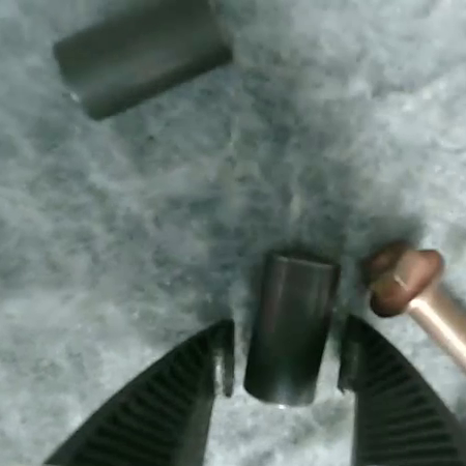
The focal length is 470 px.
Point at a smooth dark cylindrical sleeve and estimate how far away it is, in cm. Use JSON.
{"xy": [291, 311], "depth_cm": 12.2}
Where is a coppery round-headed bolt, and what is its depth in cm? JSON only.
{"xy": [460, 351], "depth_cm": 13.1}
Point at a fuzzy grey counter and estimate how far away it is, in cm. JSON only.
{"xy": [31, 269], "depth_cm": 13.1}
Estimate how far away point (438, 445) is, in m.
0.089
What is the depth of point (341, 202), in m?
0.131
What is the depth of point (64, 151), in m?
0.124
